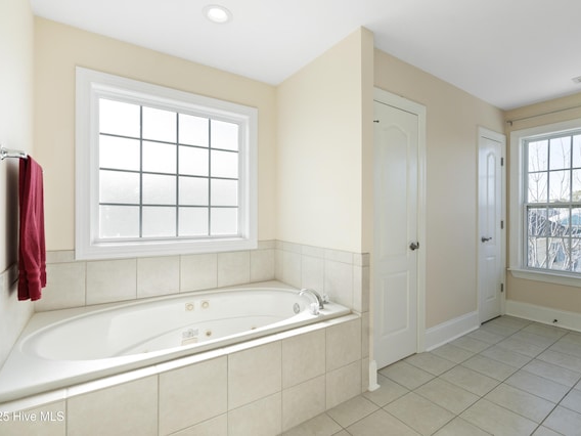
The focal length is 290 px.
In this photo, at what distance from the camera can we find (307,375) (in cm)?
178

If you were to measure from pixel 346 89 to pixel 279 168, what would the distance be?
1.06 metres

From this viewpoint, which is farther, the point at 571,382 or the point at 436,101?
the point at 436,101

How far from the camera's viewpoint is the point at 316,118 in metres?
2.40

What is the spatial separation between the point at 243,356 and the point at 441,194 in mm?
2302

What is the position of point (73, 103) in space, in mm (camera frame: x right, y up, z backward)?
(-1504, 792, -2073)

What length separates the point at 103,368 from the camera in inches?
51.7

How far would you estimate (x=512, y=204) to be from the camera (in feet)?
11.5

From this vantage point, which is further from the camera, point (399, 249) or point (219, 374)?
point (399, 249)

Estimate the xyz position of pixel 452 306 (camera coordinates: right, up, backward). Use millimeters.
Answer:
(1636, -890, -2876)

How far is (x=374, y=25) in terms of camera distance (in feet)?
6.49

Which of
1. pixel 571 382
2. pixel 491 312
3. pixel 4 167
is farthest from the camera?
pixel 491 312

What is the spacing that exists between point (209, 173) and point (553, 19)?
282 centimetres

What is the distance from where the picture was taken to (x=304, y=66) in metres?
2.53

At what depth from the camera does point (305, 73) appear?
2526mm

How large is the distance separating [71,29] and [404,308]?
327 cm

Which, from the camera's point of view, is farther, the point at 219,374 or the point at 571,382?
the point at 571,382

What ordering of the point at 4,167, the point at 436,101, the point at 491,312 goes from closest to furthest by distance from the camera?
the point at 4,167, the point at 436,101, the point at 491,312

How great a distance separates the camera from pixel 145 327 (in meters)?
2.18

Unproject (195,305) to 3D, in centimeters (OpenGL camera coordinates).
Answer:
(-76, -71, -238)

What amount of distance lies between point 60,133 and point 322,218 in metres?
1.95

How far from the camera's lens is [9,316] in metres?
1.48

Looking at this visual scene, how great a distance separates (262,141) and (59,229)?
176 cm
